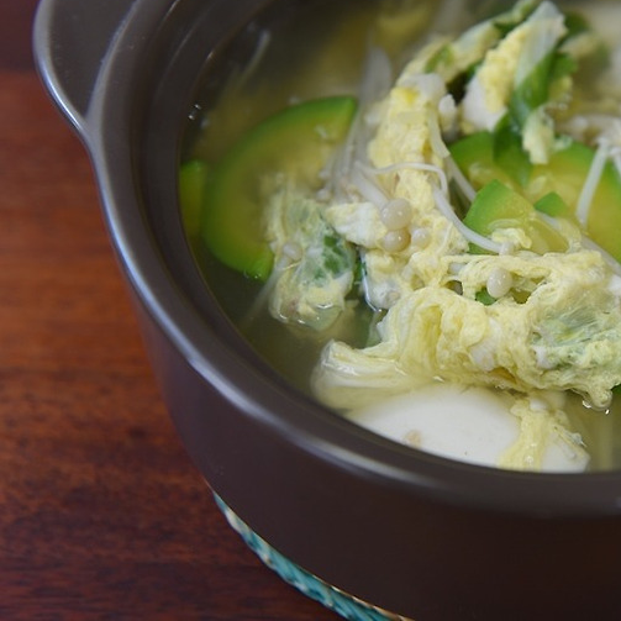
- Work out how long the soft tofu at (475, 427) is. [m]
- Roughly 0.050 meters
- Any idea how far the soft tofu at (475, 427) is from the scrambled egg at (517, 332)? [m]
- Roughly 0.023 meters
